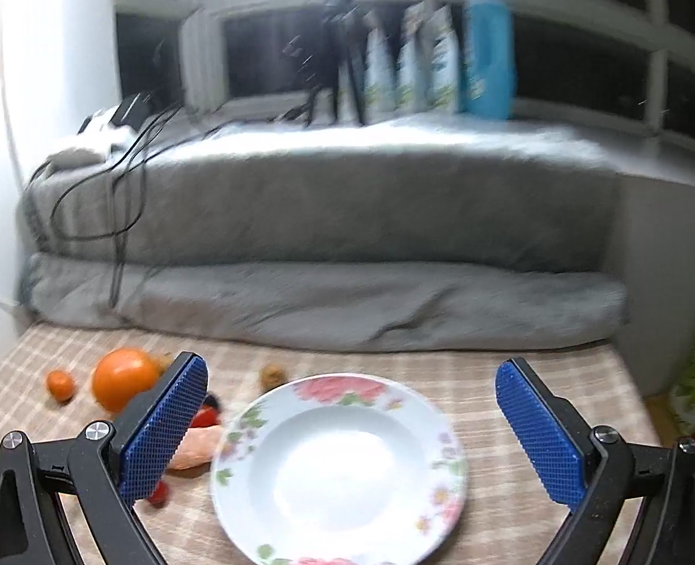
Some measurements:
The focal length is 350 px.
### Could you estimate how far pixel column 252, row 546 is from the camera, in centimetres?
about 17 cm

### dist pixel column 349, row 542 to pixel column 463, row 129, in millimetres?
about 424 mm

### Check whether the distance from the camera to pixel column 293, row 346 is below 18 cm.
no

